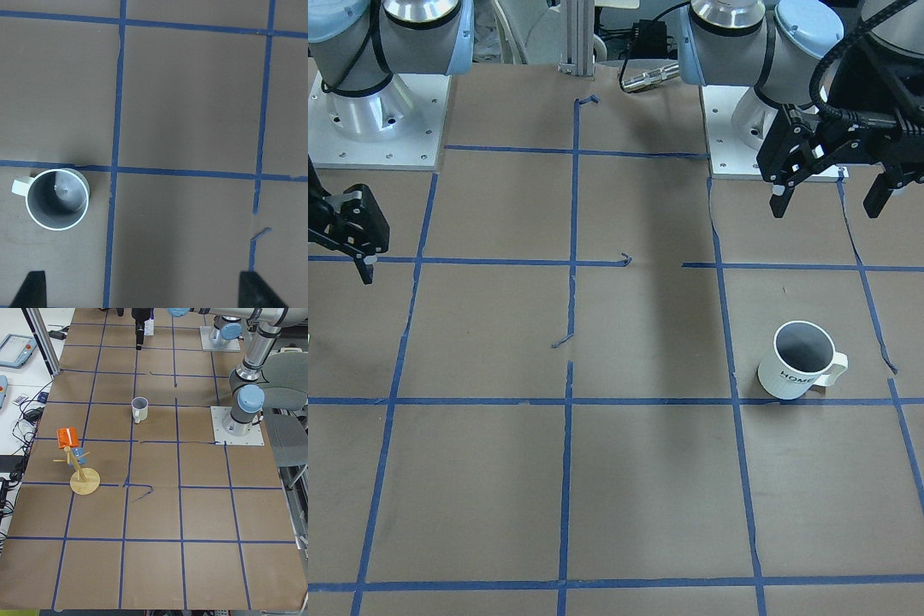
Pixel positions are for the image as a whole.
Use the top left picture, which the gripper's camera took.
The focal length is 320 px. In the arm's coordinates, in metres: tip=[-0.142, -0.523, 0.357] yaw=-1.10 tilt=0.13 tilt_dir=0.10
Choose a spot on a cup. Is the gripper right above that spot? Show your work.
Cup: at (58, 200)
Going straight down, the gripper lands at: (114, 202)
Error right in the image ≈ -0.092 m
Error up in the image ≈ 0.006 m
Image right, in the arm's axes = (cos(yaw), sin(yaw)) = (cos(-1.10), sin(-1.10)) = (0.454, -0.891)
Image up, in the arm's axes = (-sin(yaw), cos(yaw)) = (0.891, 0.454)
Move = error right * image right + error up * image up = -0.092 * (0.454, -0.891) + 0.006 * (0.891, 0.454) = (-0.036, 0.085) m
Goal = tip + move = (-0.142, -0.523) + (-0.036, 0.085) = (-0.178, -0.438) m
Distance to move = sqrt((-0.036)^2 + 0.085^2) = 0.092 m
Lined up (within 0.02 m)? 0.092 >= 0.02, so no
